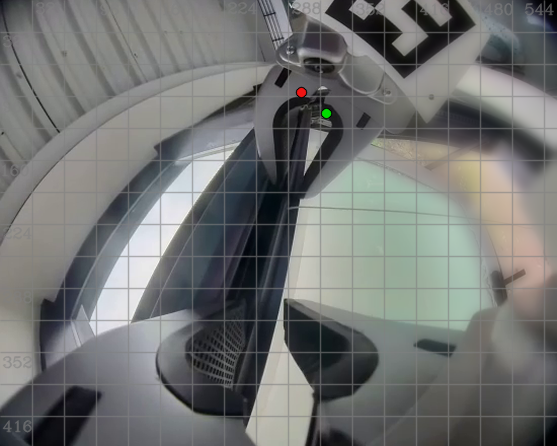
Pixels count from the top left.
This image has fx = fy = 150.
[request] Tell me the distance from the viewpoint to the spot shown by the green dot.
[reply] 10.4cm
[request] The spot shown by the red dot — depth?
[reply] 9.4cm
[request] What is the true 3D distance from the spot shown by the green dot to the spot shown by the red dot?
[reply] 2.5cm
